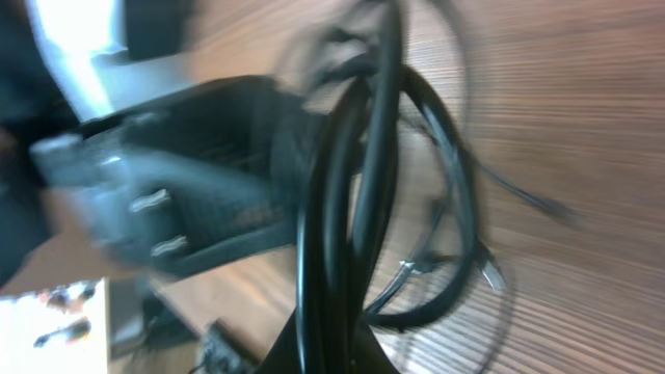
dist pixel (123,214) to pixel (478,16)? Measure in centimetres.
I'd say 26.4 centimetres.
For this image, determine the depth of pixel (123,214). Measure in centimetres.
Estimated at 12.1 centimetres.
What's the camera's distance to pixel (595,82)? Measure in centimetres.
About 20.4 centimetres from the camera.
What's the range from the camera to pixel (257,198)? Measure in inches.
Close to 4.4 inches.
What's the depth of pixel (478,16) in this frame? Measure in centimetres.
24.9 centimetres from the camera.
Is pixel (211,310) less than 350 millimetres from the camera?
nope
